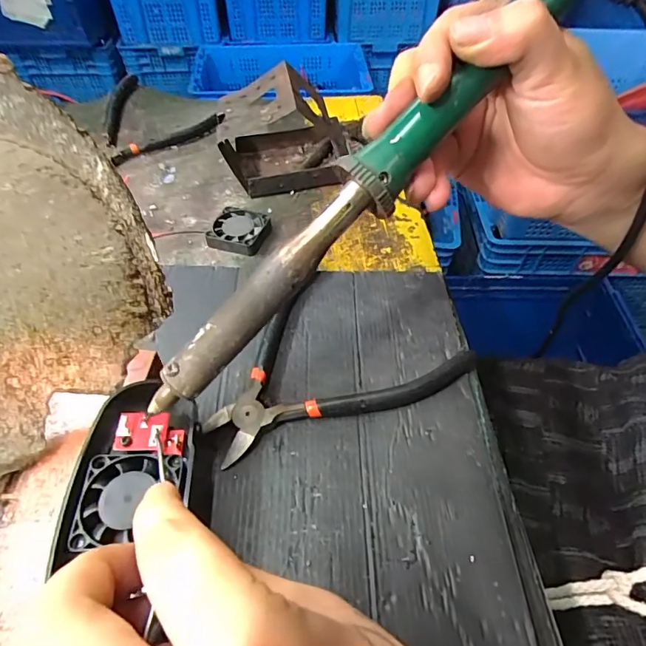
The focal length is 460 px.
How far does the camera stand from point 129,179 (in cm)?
41.9

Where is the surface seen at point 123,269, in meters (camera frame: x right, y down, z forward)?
(-0.093, -0.025, 0.215)

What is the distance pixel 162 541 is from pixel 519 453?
1.069 ft

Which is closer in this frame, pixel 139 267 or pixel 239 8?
pixel 139 267

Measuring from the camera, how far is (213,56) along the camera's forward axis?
1658 millimetres

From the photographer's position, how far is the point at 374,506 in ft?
0.750

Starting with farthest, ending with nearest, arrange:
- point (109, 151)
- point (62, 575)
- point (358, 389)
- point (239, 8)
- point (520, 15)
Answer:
point (239, 8) → point (109, 151) → point (358, 389) → point (520, 15) → point (62, 575)

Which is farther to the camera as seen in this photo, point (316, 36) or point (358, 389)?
point (316, 36)

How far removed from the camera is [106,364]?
0.231 meters

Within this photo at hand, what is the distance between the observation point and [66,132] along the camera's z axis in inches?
6.22

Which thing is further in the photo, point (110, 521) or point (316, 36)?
point (316, 36)

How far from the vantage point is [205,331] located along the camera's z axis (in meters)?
0.204

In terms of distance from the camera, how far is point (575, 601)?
0.297 metres

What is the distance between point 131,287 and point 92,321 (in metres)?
0.026

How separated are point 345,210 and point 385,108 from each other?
0.160ft

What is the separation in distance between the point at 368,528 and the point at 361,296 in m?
0.152

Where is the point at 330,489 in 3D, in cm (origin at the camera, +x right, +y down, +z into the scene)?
(0.4, 8.5, 23.4)

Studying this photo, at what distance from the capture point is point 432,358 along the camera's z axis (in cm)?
28.7

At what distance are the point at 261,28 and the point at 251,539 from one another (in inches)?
72.30

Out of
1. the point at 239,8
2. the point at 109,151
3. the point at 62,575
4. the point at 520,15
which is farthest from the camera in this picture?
the point at 239,8

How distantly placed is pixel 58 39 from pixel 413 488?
1.938 meters

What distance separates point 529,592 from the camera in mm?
208

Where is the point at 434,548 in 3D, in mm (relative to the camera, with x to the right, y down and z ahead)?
(52, 105, 215)
